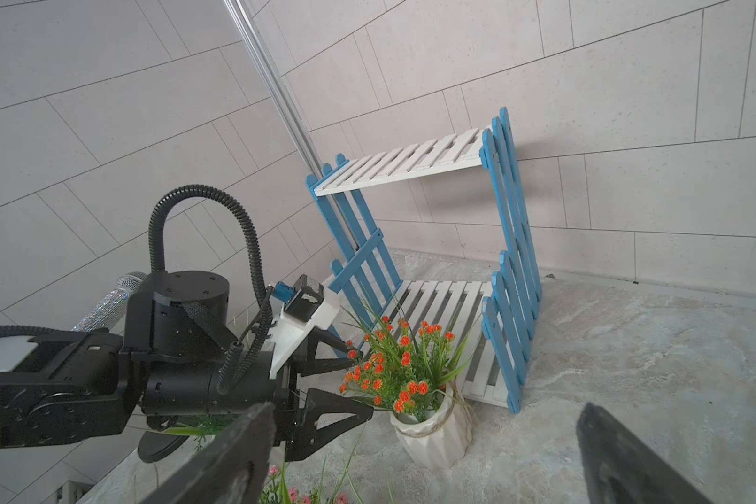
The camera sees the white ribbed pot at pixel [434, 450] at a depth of 36.0 cm.
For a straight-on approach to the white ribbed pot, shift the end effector 0.8 cm right and 27.5 cm down.
